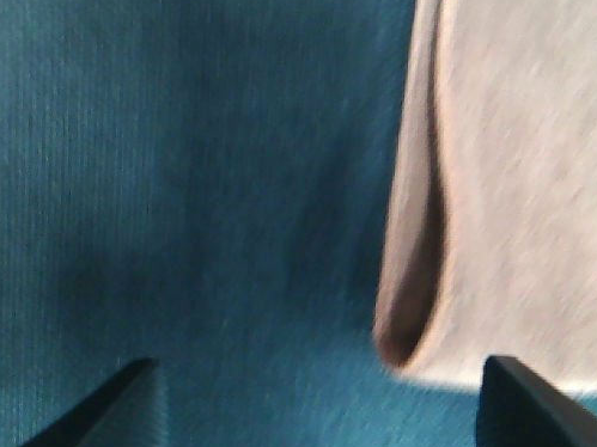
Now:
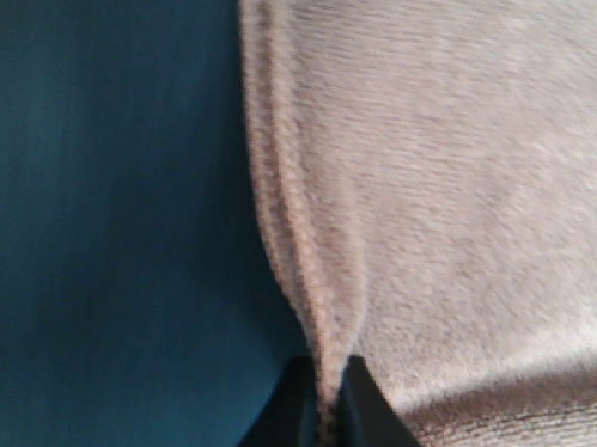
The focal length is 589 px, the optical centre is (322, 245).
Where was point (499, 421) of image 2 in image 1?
out of view
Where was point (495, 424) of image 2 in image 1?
out of view
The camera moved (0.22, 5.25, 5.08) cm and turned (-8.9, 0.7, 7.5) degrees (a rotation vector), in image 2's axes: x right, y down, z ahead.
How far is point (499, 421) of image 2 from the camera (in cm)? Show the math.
In image 1: out of view, so can't triangulate
Depth by eye ≈ 13.6 cm
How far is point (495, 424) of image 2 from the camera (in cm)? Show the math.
In image 1: out of view, so can't triangulate
Depth by eye ≈ 13.6 cm
